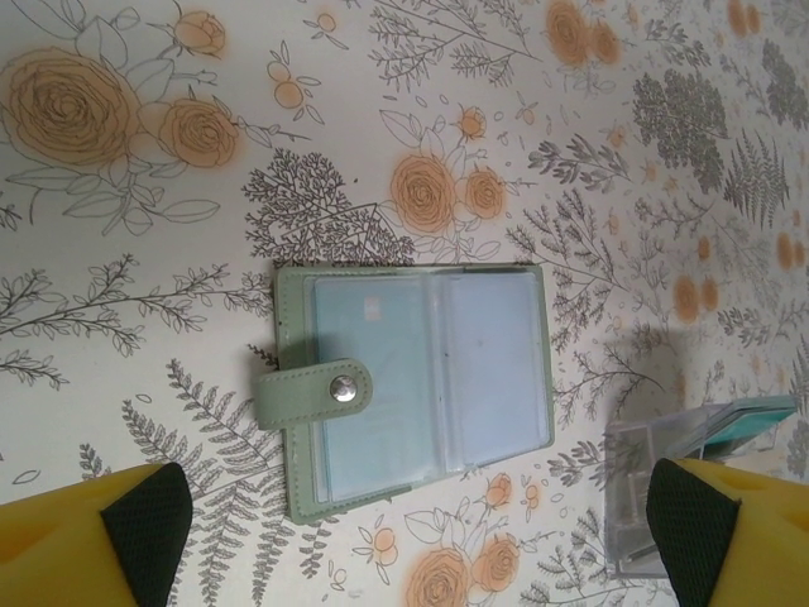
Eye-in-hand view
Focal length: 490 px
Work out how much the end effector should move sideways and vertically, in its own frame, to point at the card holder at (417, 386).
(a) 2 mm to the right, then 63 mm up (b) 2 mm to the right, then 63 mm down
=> b
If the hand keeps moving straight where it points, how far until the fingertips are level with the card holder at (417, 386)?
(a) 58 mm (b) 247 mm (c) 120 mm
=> c
